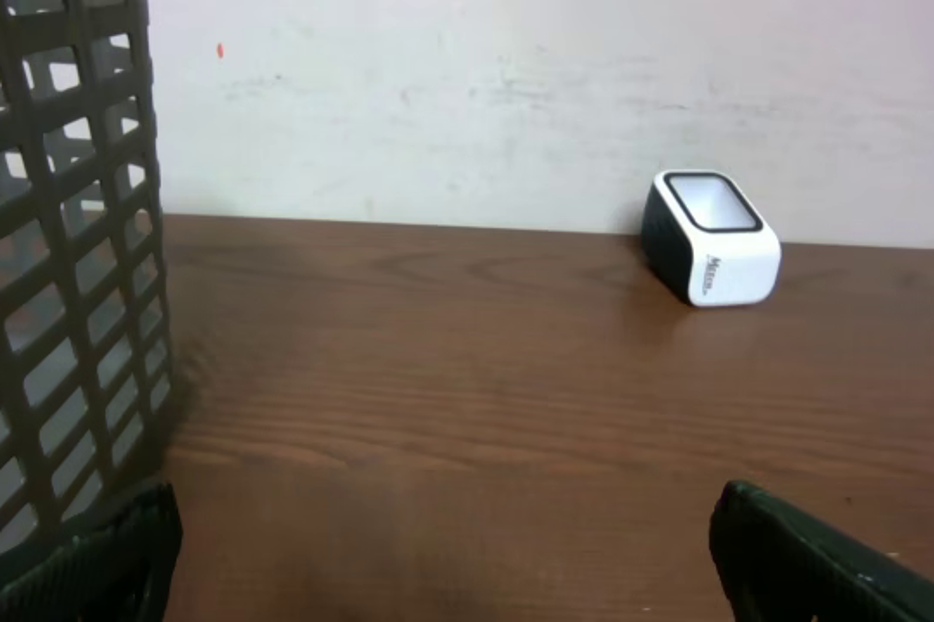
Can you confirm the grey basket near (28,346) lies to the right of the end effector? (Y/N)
N
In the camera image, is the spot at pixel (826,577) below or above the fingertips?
below
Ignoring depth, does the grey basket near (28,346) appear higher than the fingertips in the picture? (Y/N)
Y
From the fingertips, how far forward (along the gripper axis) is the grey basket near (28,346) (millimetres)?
approx. 84 millimetres
